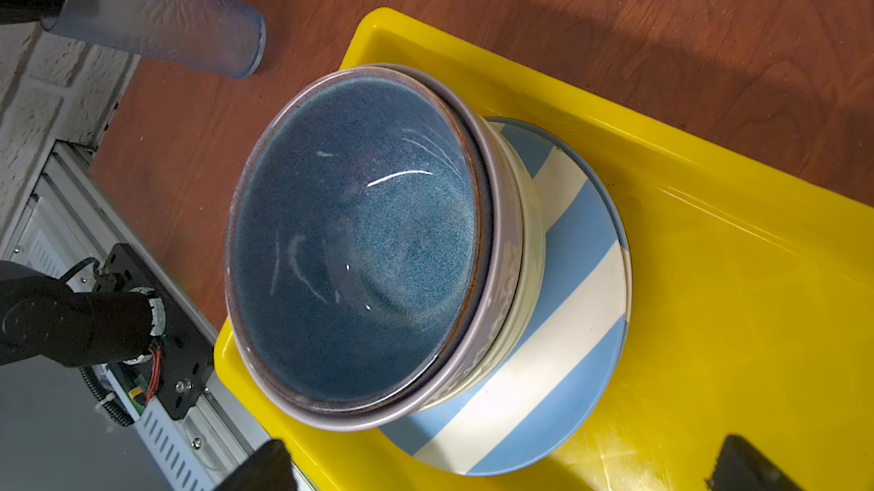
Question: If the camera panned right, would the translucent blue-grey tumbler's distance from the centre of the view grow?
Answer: yes

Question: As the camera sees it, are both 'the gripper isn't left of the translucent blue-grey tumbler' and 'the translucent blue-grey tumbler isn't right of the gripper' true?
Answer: yes

